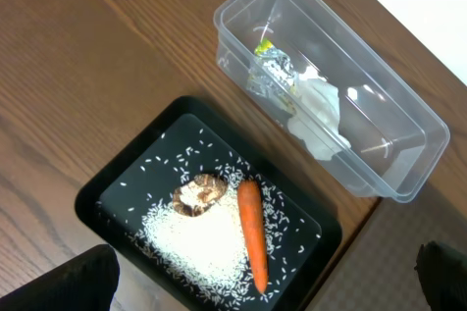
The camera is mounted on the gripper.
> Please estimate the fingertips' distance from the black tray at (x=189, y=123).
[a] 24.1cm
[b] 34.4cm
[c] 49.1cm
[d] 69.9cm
b
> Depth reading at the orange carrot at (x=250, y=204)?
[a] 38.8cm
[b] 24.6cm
a
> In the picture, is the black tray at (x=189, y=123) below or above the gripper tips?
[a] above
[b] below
a
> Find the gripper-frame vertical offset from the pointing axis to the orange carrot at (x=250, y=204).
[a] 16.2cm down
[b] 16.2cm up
a
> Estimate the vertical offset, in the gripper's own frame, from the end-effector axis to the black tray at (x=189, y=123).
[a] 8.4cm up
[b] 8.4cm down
b
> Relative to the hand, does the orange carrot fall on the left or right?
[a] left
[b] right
a
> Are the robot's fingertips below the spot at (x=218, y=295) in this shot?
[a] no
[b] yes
a
